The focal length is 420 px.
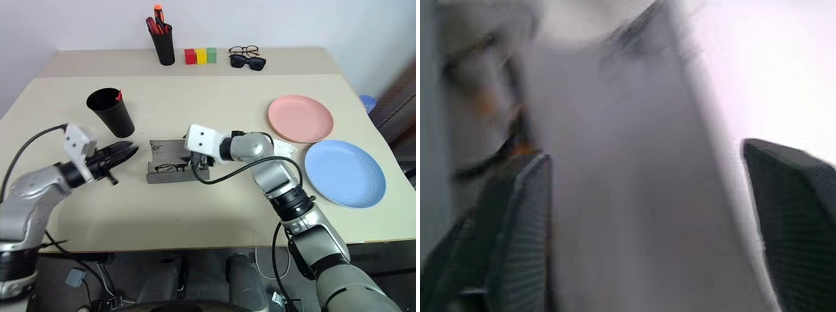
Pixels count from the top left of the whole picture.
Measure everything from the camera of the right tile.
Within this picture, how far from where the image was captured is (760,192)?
0.10 m

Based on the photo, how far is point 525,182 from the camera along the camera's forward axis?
0.252 ft

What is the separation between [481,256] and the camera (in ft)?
0.21

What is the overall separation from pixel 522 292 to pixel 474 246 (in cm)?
1.3

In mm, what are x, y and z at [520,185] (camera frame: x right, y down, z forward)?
(-19, 5, 75)

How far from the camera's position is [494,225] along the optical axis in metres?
0.07

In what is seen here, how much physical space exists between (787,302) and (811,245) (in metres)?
0.02

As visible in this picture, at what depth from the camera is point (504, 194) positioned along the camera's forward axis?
0.07 m

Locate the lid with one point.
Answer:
(622, 202)

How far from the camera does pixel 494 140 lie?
15.3cm

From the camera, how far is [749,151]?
0.327ft

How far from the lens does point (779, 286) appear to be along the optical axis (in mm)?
86

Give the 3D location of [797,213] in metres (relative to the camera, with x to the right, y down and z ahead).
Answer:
(0.030, 0.010, 0.077)

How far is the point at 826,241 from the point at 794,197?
1.2cm
